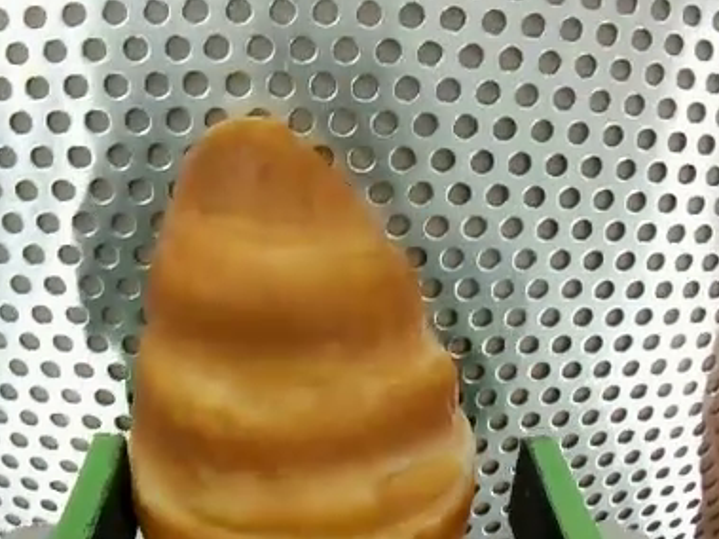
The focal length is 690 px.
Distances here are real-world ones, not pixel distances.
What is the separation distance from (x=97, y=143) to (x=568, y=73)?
3.72 inches

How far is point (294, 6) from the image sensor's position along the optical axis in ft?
0.40

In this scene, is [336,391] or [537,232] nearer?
[336,391]

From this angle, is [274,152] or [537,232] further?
[537,232]

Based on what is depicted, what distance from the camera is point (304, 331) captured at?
109mm

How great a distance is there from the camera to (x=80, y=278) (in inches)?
5.42

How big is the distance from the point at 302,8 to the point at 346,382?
6.8 centimetres

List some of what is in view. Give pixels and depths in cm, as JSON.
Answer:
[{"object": "bread", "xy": [294, 418], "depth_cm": 10.9}, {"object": "perforated metal tray", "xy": [570, 74], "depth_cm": 13.1}]

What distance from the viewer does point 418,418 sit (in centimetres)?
11.7

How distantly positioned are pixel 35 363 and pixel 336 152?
83 millimetres

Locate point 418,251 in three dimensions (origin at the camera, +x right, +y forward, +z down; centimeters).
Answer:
(1.2, 14.4, -0.4)

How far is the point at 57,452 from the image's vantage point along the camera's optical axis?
15.4 centimetres

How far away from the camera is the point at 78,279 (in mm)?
138

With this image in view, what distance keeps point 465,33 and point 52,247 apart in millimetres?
94

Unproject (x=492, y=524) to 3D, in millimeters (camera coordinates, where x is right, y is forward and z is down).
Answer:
(37, 178, 70)

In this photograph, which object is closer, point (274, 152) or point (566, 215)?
point (274, 152)

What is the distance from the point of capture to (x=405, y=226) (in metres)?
0.14

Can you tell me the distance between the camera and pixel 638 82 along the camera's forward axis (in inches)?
5.22
